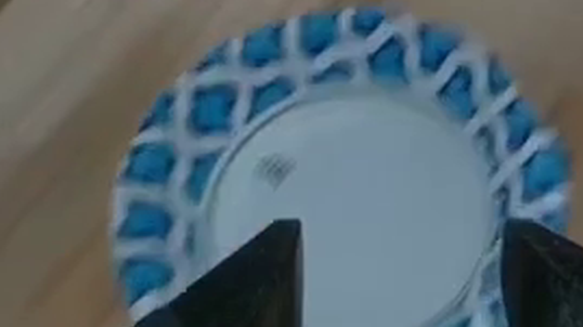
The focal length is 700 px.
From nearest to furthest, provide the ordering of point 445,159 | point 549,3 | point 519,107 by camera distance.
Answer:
point 519,107 < point 445,159 < point 549,3

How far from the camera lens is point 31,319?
323 mm

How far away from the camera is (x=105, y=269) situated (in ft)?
1.084

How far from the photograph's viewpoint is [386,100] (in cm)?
34.6

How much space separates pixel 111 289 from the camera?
0.324 meters

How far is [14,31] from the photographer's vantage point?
0.429 metres

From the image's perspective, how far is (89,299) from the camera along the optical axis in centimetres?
32.3

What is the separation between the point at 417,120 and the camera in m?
0.339

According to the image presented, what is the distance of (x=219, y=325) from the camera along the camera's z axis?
0.237 ft

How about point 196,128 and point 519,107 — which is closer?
point 519,107

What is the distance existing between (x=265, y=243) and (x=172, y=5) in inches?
13.72

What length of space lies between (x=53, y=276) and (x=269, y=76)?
0.447 feet

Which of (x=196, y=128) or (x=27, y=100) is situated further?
(x=27, y=100)

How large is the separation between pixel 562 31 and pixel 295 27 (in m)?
0.146

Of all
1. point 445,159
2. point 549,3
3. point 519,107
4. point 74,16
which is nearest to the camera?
point 519,107

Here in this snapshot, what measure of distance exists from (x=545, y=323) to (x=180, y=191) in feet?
0.814

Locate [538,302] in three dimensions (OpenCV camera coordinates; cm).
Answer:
(3.1, 1.8, 8.8)

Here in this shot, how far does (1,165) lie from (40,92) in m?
0.049

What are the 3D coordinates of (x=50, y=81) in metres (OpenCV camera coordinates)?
(-0.133, -0.046, 0.401)

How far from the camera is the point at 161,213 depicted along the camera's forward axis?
305 mm

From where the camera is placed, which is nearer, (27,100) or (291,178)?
(291,178)

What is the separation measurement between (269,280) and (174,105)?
9.73 inches

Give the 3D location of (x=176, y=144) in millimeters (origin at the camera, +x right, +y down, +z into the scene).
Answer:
(-51, -9, 322)
